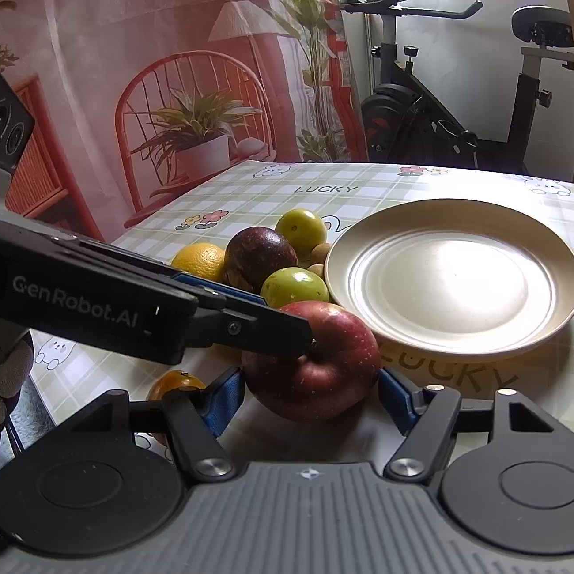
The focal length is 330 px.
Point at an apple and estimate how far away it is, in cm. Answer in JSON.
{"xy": [313, 387], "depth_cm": 12.4}
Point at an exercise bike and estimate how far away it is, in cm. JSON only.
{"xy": [409, 126], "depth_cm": 107.9}
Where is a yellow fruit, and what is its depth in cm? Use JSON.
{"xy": [202, 260], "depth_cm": 25.0}
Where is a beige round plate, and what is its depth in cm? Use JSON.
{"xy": [460, 280], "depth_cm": 23.4}
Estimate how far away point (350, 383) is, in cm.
12.8
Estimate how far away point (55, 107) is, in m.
0.464
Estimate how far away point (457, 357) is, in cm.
15.7
